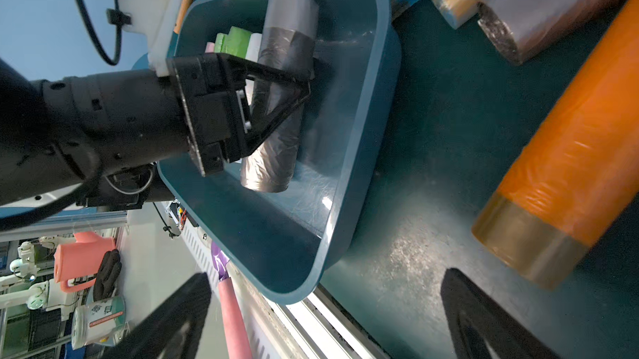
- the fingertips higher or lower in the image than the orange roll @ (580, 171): lower
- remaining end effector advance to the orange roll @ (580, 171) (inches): 1.4
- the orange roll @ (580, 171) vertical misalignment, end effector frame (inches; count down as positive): -1.3
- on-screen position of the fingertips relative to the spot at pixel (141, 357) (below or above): above
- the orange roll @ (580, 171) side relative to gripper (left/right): right
